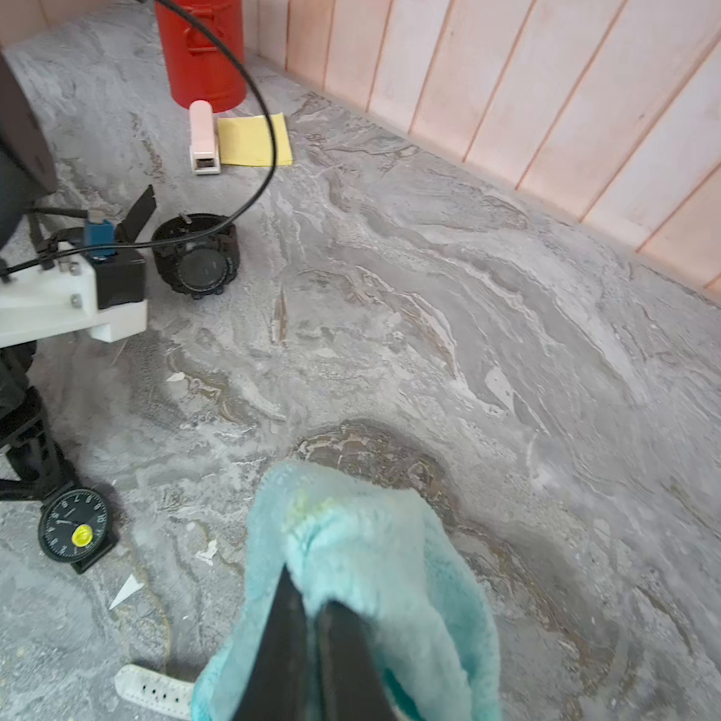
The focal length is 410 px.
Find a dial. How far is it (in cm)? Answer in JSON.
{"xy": [74, 523], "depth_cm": 25.0}
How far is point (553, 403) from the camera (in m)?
0.326
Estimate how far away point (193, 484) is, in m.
0.277
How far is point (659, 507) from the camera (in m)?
0.292
